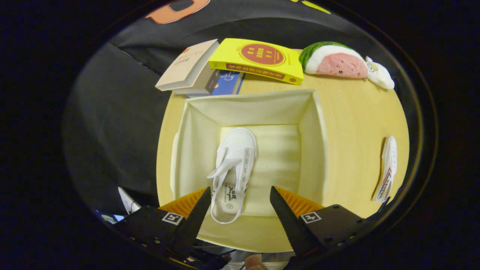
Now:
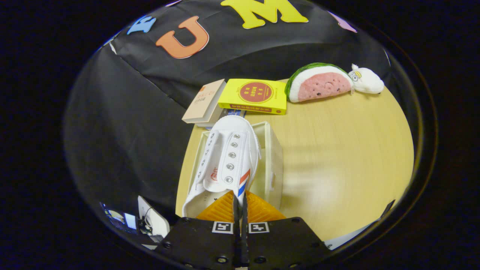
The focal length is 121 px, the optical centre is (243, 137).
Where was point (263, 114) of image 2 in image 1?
[269, 81]
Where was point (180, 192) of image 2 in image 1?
[160, 186]
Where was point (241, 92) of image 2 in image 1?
[243, 51]
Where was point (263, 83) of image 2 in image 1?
[271, 47]
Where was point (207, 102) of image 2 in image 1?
[192, 63]
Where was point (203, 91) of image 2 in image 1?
[187, 52]
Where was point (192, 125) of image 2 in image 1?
[168, 93]
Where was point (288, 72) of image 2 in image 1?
[295, 43]
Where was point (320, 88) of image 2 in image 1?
[343, 67]
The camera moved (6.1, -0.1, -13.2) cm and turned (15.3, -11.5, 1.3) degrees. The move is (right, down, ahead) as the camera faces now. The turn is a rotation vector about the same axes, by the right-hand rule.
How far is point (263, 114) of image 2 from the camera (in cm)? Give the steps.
Match in image 1: (269, 81)
Lens distortion: too large to triangulate
Depth ≈ 46.8 cm
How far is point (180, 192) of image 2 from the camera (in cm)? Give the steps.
Match in image 1: (160, 186)
Lens distortion: too large to triangulate
Depth ≈ 42.2 cm
